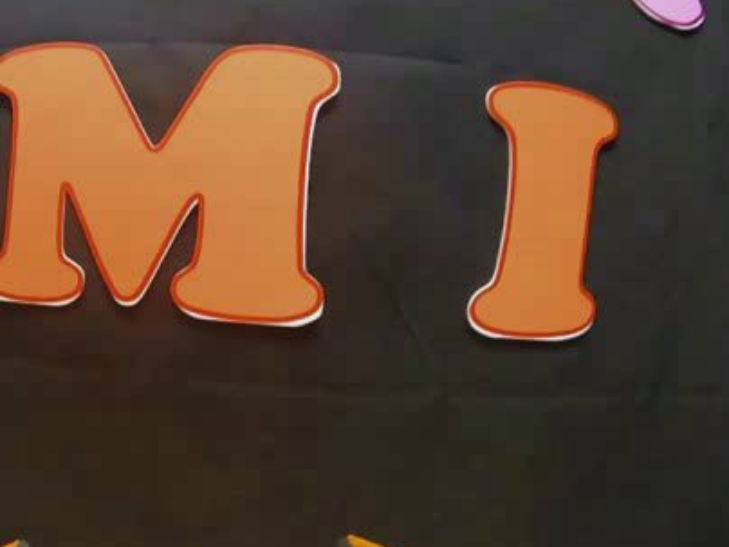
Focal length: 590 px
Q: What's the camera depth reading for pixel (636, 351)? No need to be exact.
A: It's about 65 cm away.
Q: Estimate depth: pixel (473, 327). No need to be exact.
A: Around 60 cm.
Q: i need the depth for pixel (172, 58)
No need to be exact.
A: Roughly 53 cm from the viewpoint.
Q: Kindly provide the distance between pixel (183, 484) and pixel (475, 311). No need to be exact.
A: Estimated: 38 cm.
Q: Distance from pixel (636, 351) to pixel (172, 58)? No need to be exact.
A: They're about 64 cm apart.
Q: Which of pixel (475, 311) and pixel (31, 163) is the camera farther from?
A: Pixel (475, 311) sits farther back.
